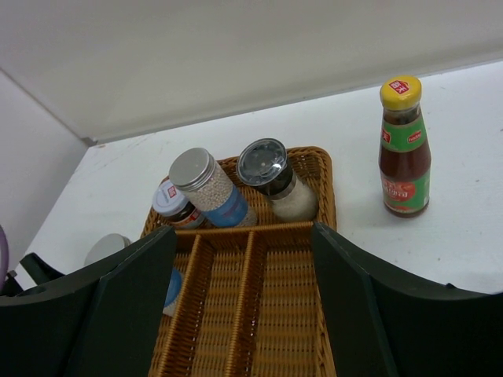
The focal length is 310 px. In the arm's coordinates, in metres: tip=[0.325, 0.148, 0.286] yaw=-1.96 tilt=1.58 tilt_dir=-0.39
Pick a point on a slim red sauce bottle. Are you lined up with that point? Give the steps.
Slim red sauce bottle: at (404, 149)
Going straight down, the gripper lands at: (346, 350)
Error right in the image ≈ 0.109 m
Error up in the image ≈ 0.140 m
Image right, in the arm's axes = (cos(yaw), sin(yaw)) = (cos(-1.96), sin(-1.96)) = (-0.379, -0.925)
Image up, in the arm's axes = (-sin(yaw), cos(yaw)) = (0.925, -0.379)
Move = error right · image right + error up · image up = 0.109 · (-0.379, -0.925) + 0.140 · (0.925, -0.379) = (0.088, -0.154) m
Target = tip + move = (0.325, 0.148) + (0.088, -0.154) = (0.413, -0.006) m
Distance to move = √(0.088² + (-0.154)²) = 0.177 m
Lined up (within 0.02 m)? 0.177 ≥ 0.02, so no
